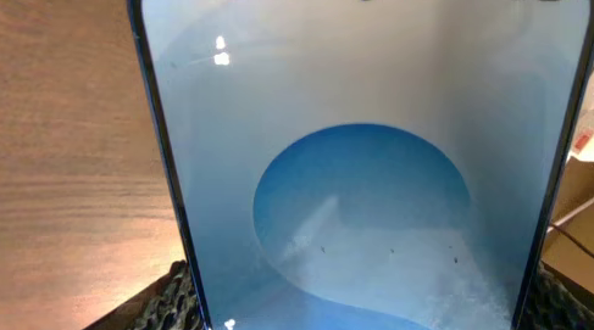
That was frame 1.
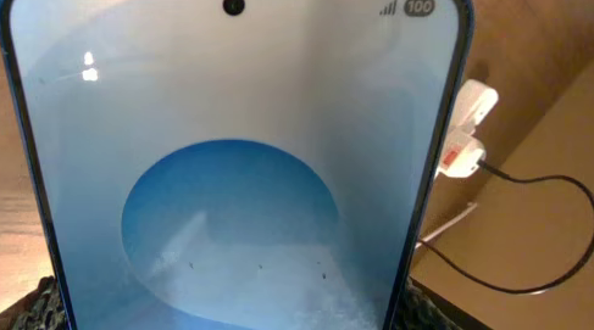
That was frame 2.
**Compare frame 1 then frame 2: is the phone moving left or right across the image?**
left

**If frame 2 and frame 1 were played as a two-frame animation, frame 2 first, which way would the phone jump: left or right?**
right

